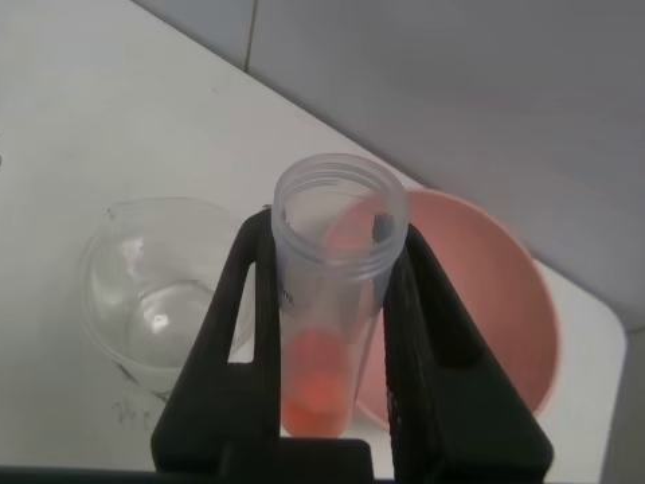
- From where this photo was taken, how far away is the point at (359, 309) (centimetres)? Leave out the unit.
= 11.3
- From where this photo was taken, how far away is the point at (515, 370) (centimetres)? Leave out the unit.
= 26.5
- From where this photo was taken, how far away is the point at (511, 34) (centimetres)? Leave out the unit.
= 25.6
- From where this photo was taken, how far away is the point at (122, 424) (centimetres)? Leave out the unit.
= 24.1
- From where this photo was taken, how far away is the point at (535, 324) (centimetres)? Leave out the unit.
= 27.1
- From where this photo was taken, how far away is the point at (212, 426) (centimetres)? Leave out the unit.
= 6.8
